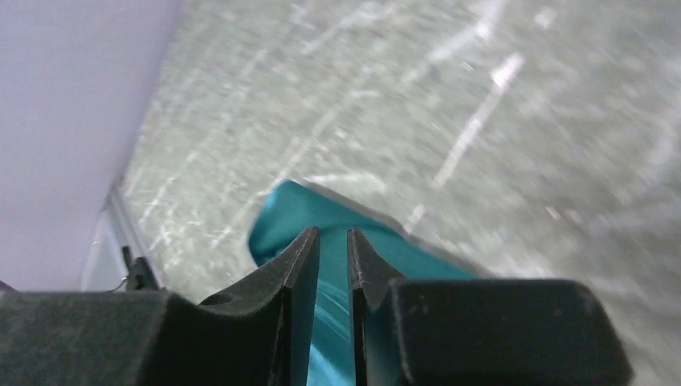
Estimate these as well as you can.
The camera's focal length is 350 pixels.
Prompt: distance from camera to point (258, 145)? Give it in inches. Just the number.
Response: 14.8

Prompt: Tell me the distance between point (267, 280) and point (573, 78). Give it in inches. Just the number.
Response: 8.0

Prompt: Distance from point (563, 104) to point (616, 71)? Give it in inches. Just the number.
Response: 1.1

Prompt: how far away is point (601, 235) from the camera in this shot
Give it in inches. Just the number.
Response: 7.2

